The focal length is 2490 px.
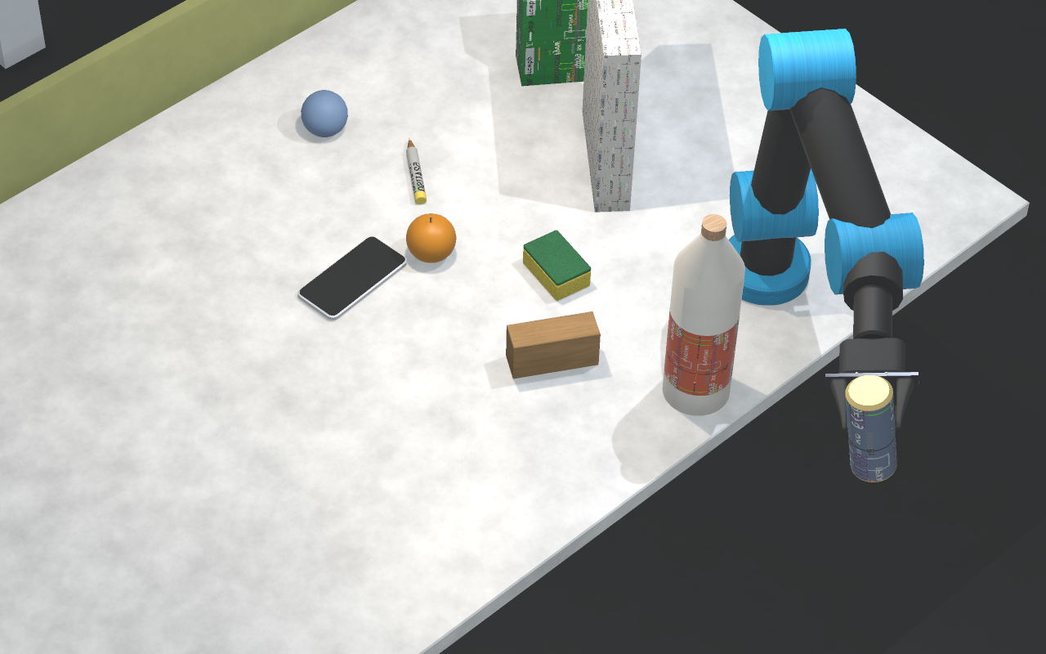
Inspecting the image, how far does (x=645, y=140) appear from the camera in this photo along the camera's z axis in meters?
3.549

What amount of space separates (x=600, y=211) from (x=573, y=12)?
29.8 cm

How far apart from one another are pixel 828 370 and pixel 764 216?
98.2cm

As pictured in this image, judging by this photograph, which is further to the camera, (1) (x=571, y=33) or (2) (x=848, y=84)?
(1) (x=571, y=33)

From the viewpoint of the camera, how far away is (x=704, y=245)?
118.81 inches

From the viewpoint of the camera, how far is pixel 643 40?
3692 millimetres

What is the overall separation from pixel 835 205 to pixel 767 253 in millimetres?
319

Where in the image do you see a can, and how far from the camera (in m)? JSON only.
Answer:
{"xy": [871, 427], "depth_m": 2.780}

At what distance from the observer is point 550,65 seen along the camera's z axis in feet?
11.799

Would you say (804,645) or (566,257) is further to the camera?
(804,645)

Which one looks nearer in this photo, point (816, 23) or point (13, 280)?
point (13, 280)

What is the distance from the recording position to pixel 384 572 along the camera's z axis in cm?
303.3

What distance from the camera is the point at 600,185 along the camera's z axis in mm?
3412

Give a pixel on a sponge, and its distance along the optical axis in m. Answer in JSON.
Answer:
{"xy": [556, 265], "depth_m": 3.332}

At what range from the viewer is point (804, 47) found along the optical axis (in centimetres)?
297.3

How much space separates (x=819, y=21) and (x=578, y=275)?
160.1 centimetres

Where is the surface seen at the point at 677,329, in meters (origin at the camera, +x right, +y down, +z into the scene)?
(0.194, 0.004, 3.110)

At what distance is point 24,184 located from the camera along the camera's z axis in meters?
3.451

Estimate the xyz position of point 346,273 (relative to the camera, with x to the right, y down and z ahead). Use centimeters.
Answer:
(-23.9, -7.2, 335.3)
